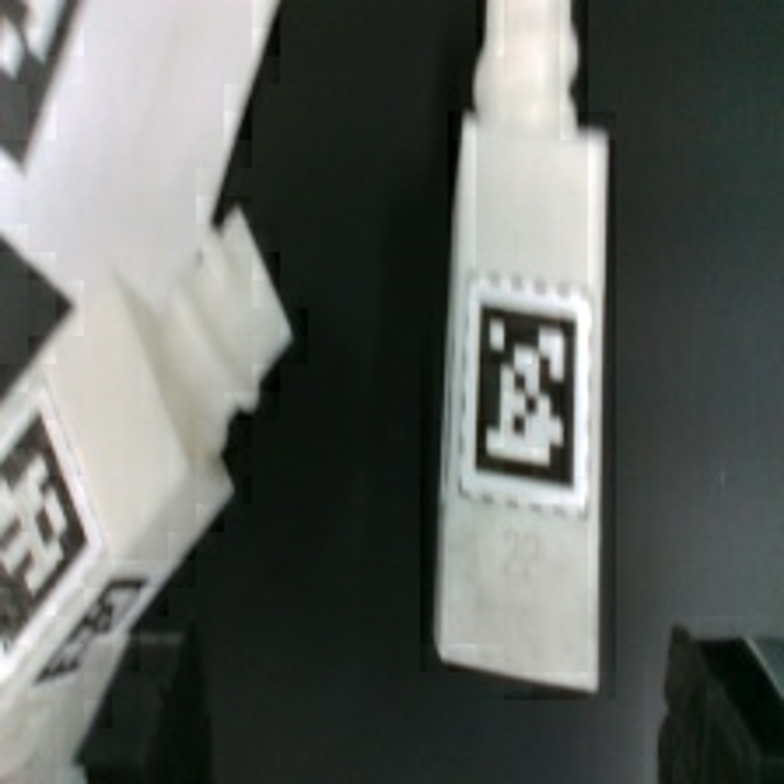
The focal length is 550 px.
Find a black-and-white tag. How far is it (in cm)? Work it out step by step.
Position in the image: (526, 390)
Edges: (463, 392), (586, 394)
Size in pixels = √((586 − 463)² + (394 − 392)²) = 123 px
Actual size ≈ 2.5 cm
Distance = focal length × actual size ÷ size in pixels = 550 × 2.5 ÷ 123 = 11.2 cm
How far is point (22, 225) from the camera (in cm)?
15.0
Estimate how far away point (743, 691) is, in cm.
7.2
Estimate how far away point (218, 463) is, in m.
0.14
